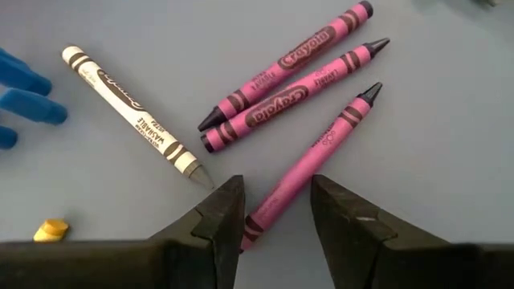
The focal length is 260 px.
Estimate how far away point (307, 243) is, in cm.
10.2
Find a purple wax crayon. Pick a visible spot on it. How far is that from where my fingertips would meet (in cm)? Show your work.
Where the fingertips would meet: pixel (282, 189), depth: about 10.9 cm
Purple wax crayon: pixel (236, 128), depth: about 10.5 cm
Ahead = object depth - fingertip depth = 10.5 - 10.9 = -0.4 cm
Right of the fingertips: about -1.9 cm
Down from the fingertips: about -2.5 cm
Straight-line distance = sqrt(ahead^2 + right^2 + down^2) = sqrt((-0.4)^2 + (-1.9)^2 + (-2.5)^2) = 3.2 cm
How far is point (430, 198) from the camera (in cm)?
10.2
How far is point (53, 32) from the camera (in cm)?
12.0
